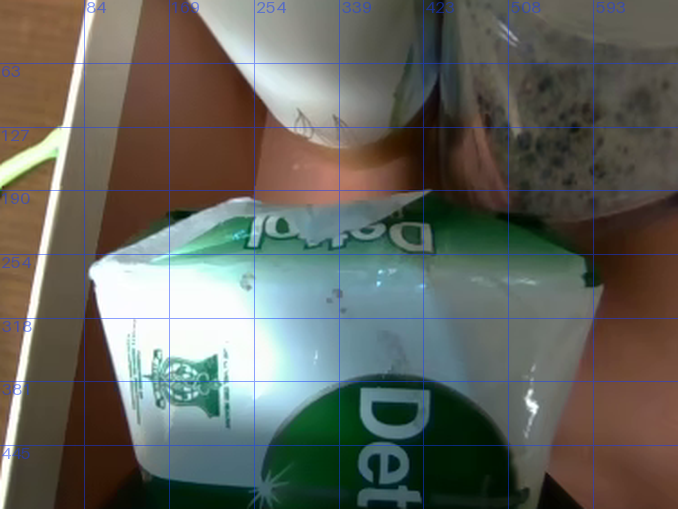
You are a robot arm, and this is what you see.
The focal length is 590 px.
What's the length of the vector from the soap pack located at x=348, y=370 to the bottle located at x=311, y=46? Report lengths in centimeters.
5.7 centimeters
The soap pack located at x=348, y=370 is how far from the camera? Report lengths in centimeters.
6.0 centimeters
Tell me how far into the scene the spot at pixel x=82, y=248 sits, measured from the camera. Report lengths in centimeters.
10.1 centimeters
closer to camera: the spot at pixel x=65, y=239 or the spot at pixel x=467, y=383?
the spot at pixel x=467, y=383
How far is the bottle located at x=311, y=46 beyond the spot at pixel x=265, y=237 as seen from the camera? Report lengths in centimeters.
2.8 centimeters
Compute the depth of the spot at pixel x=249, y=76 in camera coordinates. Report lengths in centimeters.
11.9 centimeters
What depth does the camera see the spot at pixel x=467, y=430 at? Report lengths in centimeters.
6.1 centimeters
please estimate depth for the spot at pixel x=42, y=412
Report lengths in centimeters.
9.6 centimeters
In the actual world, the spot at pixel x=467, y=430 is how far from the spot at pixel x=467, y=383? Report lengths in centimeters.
0.5 centimeters
